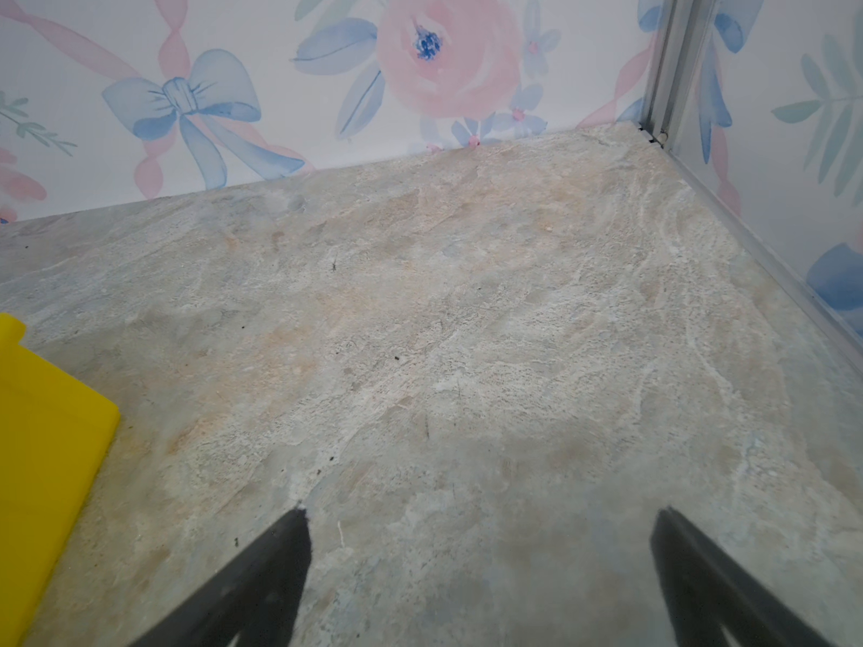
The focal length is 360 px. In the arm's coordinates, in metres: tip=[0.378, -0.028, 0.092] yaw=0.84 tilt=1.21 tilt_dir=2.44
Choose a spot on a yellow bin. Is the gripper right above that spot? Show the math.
Yellow bin: at (54, 421)
Going straight down, the gripper lands at: (500, 585)
Gap right in the picture ≈ -0.221 m
Gap up in the picture ≈ 0.065 m
Picture right, in the arm's axes = (cos(yaw), sin(yaw)) = (cos(0.84), sin(0.84)) = (0.667, 0.745)
Picture up, in the arm's axes = (-sin(yaw), cos(yaw)) = (-0.745, 0.667)
Move = gap right · picture right + gap up · picture up = -0.221 · (0.667, 0.745) + 0.065 · (-0.745, 0.667) = (-0.196, -0.121) m
Goal = tip + move = (0.378, -0.028) + (-0.196, -0.121) = (0.182, -0.149) m
Distance to move = √((-0.196)² + (-0.121)²) = 0.230 m
Lined up (within 0.02 m)? 0.230 ≥ 0.02, so no
